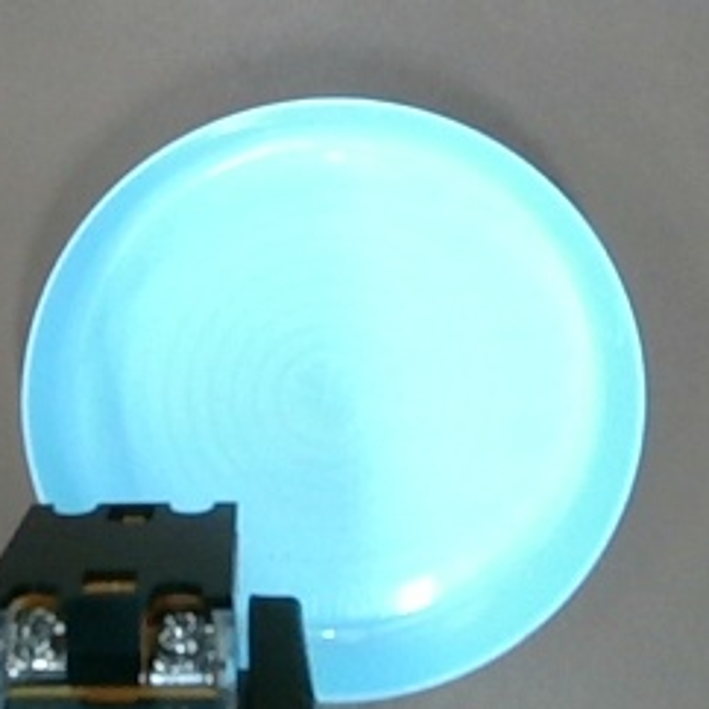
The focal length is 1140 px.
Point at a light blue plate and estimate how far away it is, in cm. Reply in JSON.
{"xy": [335, 317], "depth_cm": 34.8}
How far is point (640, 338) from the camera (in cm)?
35.1
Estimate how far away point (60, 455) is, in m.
0.351
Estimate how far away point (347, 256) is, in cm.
34.5
